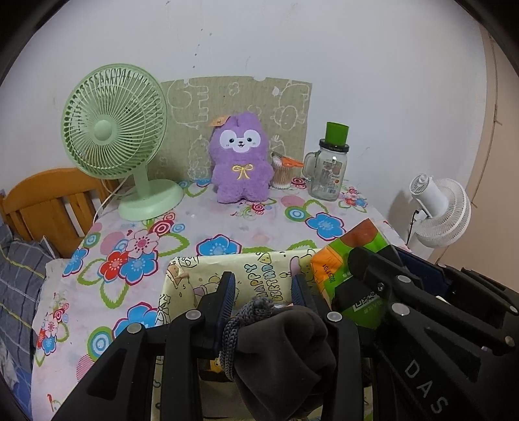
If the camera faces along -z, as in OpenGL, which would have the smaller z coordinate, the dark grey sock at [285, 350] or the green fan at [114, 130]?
the green fan
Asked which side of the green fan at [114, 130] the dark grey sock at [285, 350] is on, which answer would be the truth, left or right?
right
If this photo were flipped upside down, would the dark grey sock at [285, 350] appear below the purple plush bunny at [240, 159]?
no
